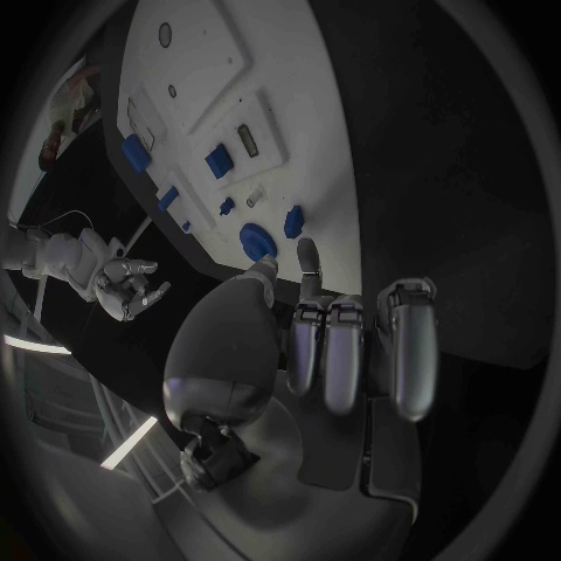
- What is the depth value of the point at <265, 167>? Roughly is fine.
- Approximately 13 centimeters.
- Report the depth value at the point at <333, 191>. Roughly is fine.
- The camera is 13 centimeters from the point at <333, 191>.
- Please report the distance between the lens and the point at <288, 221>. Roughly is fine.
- 16 centimeters, roughly.
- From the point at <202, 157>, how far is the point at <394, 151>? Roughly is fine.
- About 19 centimeters apart.
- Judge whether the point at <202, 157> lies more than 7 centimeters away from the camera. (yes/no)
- yes
